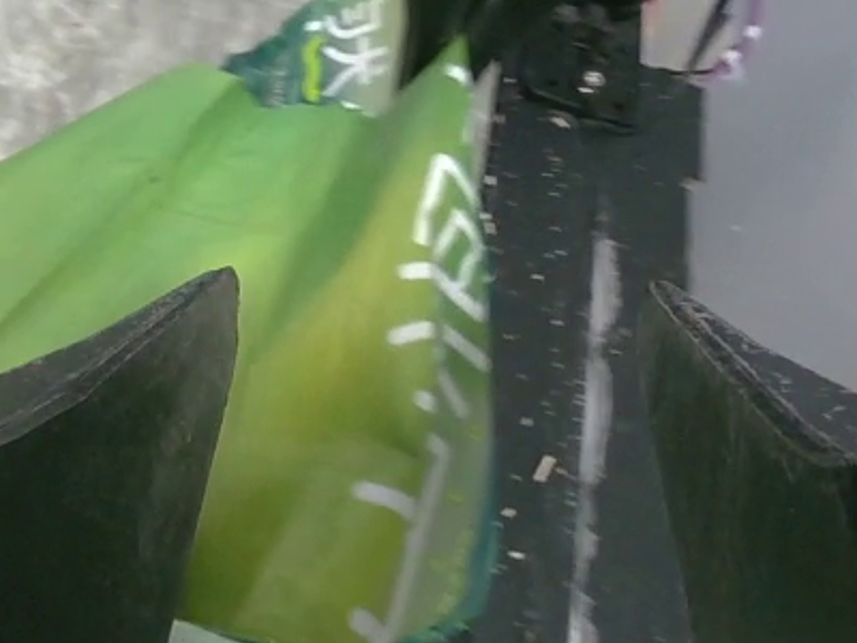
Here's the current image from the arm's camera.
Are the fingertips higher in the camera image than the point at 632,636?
yes

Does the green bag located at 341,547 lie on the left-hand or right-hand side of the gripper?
left

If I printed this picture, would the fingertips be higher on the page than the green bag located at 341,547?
yes

